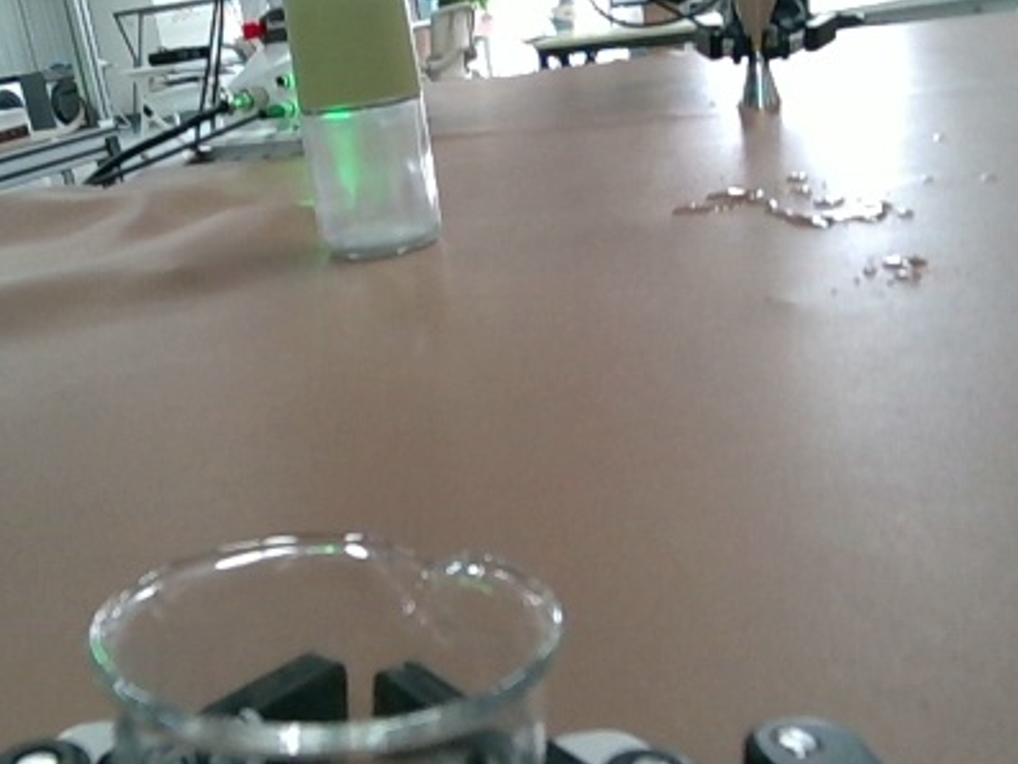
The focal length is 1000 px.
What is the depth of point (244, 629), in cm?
13.8
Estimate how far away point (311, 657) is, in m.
0.142
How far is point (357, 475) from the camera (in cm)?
29.9
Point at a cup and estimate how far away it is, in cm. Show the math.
Position in the image: (332, 747)
Edge pixels: (116, 731), (542, 731)
Span in the image = 542 - 116 = 426 px
Physical span ≈ 4.5 cm
Depth = focal length · physical span / span in the image = 1000 · 4.5 / 426 = 10.6 cm
